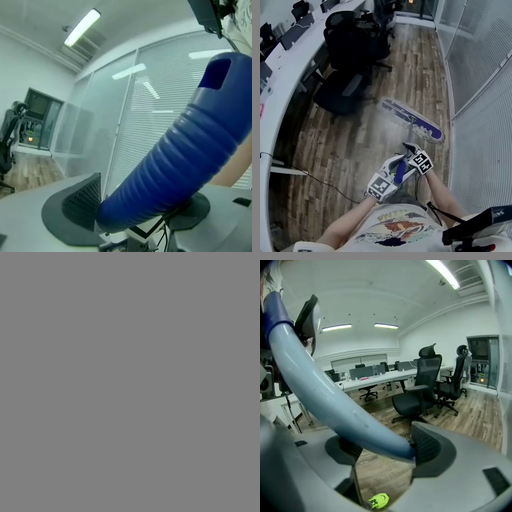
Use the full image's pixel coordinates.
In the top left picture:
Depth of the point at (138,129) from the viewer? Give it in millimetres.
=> ~942 millimetres
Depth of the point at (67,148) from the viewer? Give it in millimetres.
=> ~1891 millimetres
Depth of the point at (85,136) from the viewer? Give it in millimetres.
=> ~1518 millimetres
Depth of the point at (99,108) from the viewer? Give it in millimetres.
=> ~1462 millimetres
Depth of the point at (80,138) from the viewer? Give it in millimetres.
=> ~1602 millimetres
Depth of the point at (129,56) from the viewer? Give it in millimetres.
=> ~1359 millimetres
